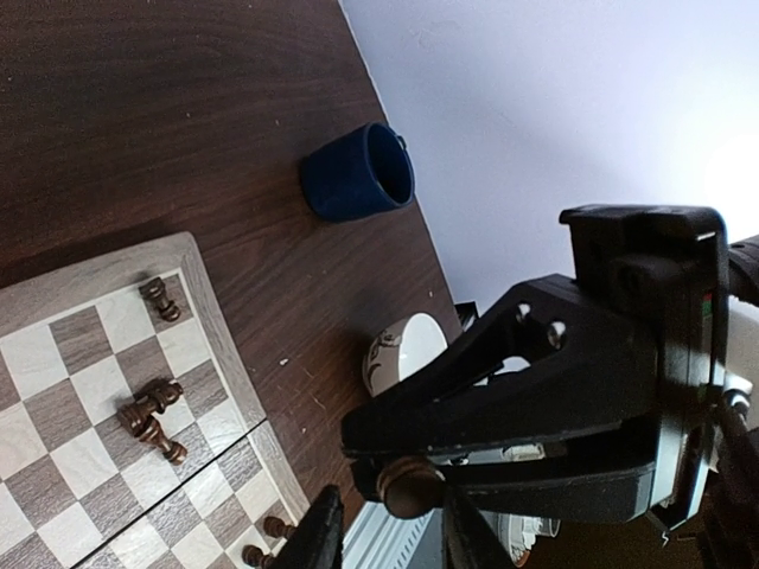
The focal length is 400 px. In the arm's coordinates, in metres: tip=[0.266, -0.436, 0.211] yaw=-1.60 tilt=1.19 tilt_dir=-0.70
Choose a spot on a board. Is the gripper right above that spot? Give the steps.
Board: at (83, 486)
Spot straight below the gripper: (394, 503)
Error right in the picture ≈ -0.029 m
Error up in the picture ≈ -0.023 m (as if seen from straight overhead; perspective puts the point's pixel above the landing spot)
Picture right, in the arm's axes = (cos(yaw), sin(yaw)) = (cos(-1.60), sin(-1.60)) = (-0.029, -1.000)
Picture up, in the arm's axes = (-sin(yaw), cos(yaw)) = (1.000, -0.029)
Move = error right × picture right + error up × picture up = -0.029 × (-0.029, -1.000) + (-0.023) × (1.000, -0.029) = (-0.022, 0.030) m
Goal = tip + move = (0.266, -0.436) + (-0.022, 0.030) = (0.244, -0.406) m
Length of the move = √((-0.022)² + 0.030²) = 0.037 m
Lined up (within 0.02 m)? 0.037 ≥ 0.02, so no
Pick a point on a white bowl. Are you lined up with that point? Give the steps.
White bowl: at (412, 343)
Spot straight below the gripper: (394, 503)
Error right in the picture ≈ 0.242 m
Error up in the picture ≈ 0.120 m
Picture right, in the arm's axes = (cos(yaw), sin(yaw)) = (cos(-1.60), sin(-1.60)) = (-0.029, -1.000)
Picture up, in the arm's axes = (-sin(yaw), cos(yaw)) = (1.000, -0.029)
Move = error right × picture right + error up × picture up = 0.242 × (-0.029, -1.000) + 0.120 × (1.000, -0.029) = (0.113, -0.245) m
Goal = tip + move = (0.266, -0.436) + (0.113, -0.245) = (0.379, -0.681) m
Length of the move = √(0.113² + (-0.245)²) = 0.270 m
Lined up (within 0.02 m)? 0.270 ≥ 0.02, so no
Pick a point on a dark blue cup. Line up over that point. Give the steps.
Dark blue cup: at (357, 177)
Spot straight below the gripper: (394, 503)
Error right in the picture ≈ 0.129 m (as if seen from straight overhead; perspective puts the point's pixel left of the landing spot)
Error up in the picture ≈ 0.245 m
Picture right, in the arm's axes = (cos(yaw), sin(yaw)) = (cos(-1.60), sin(-1.60)) = (-0.029, -1.000)
Picture up, in the arm's axes = (-sin(yaw), cos(yaw)) = (1.000, -0.029)
Move = error right × picture right + error up × picture up = 0.129 × (-0.029, -1.000) + 0.245 × (1.000, -0.029) = (0.241, -0.136) m
Goal = tip + move = (0.266, -0.436) + (0.241, -0.136) = (0.507, -0.572) m
Length of the move = √(0.241² + (-0.136)²) = 0.277 m
Lined up to begin with (within 0.02 m)? 0.277 ≥ 0.02, so no
